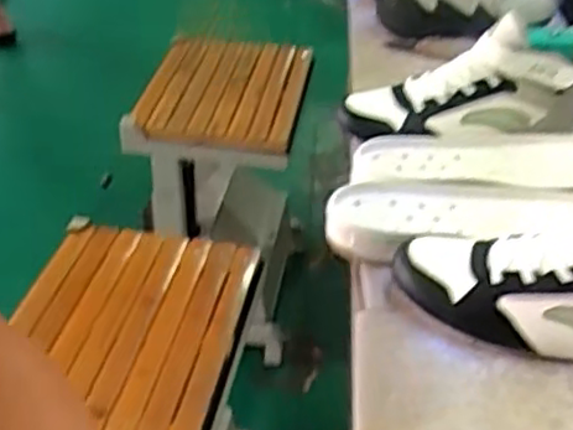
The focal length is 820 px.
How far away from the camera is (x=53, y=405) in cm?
38.0

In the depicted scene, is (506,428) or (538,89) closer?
(506,428)

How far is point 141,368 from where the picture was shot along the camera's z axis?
103.2 centimetres

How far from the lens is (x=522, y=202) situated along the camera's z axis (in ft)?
2.584

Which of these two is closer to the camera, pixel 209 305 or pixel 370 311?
pixel 370 311

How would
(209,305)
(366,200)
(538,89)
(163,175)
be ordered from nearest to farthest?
(366,200)
(538,89)
(209,305)
(163,175)

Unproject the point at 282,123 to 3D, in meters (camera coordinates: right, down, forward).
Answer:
(-0.006, -0.156, 1.398)

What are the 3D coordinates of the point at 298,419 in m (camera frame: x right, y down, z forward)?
(0.023, 0.378, 1.547)

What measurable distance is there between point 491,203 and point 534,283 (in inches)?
6.59

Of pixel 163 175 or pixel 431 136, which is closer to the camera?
pixel 431 136

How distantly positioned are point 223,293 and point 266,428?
1.731 feet

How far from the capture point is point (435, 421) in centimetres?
60.5

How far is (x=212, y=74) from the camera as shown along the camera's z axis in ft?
5.264

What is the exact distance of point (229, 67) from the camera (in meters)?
1.607

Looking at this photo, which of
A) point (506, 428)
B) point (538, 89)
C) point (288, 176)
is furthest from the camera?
point (288, 176)

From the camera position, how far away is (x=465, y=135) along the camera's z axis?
87.3 centimetres

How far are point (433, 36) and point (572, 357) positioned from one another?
23.64 inches

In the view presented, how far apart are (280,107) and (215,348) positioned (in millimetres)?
581

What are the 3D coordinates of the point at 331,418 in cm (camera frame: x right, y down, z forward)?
(8.2, 37.3, 153.8)

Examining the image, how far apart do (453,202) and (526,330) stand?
17.5 centimetres

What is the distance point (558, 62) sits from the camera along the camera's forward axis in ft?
2.827

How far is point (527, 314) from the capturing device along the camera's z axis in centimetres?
63.9

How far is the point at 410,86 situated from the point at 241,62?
76.3 centimetres
